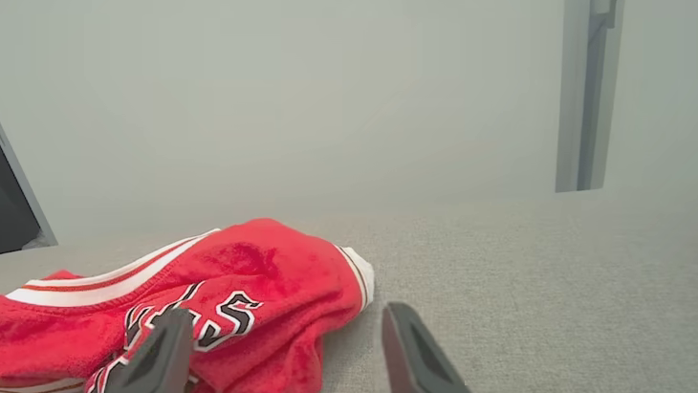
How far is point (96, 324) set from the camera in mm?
257

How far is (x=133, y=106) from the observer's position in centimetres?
80.0

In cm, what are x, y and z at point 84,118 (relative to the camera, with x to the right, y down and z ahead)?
(-47.1, -14.3, 81.9)

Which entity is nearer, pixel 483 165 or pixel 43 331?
pixel 43 331

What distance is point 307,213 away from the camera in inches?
32.65

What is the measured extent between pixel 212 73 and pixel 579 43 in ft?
1.706

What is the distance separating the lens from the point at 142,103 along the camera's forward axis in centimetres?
79.7

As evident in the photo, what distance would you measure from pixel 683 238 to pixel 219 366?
1.093ft

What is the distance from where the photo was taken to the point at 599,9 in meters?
0.691

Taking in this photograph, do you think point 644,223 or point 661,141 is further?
point 661,141

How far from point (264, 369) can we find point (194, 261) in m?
0.084

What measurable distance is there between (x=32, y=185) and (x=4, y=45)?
25.8 cm

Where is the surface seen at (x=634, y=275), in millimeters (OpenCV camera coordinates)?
(180, 52, 320)

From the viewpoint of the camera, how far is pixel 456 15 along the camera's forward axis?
70.6 centimetres

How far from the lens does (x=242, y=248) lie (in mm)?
275

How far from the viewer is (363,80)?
746 mm

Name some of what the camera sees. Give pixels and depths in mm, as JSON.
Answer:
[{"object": "garment", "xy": [269, 278], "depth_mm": 263}]

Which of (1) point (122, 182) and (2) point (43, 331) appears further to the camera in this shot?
(1) point (122, 182)
